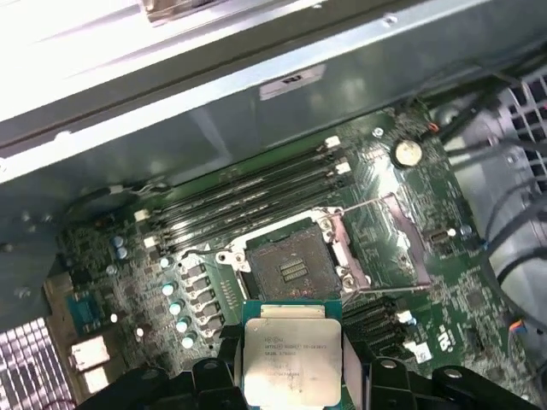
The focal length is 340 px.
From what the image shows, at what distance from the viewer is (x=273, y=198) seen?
26.0 centimetres

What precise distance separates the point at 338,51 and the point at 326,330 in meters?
0.109

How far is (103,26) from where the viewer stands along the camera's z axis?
0.286m

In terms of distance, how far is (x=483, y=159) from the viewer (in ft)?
0.914

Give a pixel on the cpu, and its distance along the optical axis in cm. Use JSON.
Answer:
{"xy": [286, 352], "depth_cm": 14.3}

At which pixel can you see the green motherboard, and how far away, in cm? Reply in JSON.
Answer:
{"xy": [402, 299], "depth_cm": 24.0}

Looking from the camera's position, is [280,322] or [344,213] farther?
[344,213]

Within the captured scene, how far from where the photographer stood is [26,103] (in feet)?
0.919

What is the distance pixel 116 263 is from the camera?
25.9 cm

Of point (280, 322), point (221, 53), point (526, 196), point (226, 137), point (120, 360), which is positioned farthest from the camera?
point (526, 196)

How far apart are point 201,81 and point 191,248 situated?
16.9 cm

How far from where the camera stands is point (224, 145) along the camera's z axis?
20.9 cm

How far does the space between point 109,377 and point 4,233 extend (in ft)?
0.398

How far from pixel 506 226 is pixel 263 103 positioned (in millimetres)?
176

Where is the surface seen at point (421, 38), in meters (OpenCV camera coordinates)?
(0.070, -0.081, 0.159)

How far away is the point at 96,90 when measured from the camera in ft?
0.360

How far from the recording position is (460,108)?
0.918 feet

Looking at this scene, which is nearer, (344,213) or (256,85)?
(256,85)

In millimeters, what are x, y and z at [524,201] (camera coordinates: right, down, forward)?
(208, -7, 277)
